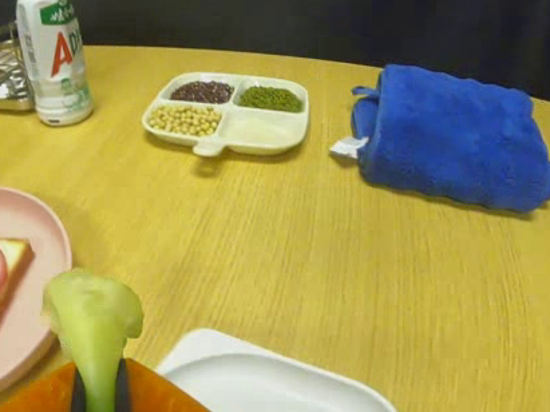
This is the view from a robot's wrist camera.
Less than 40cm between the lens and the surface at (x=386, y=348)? yes
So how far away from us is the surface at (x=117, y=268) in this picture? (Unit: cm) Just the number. 28
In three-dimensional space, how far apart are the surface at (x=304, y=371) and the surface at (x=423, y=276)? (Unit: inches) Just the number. 5
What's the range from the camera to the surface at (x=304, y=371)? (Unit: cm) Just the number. 22
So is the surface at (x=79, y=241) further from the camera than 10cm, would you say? yes
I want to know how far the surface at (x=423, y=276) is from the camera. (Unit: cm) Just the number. 30
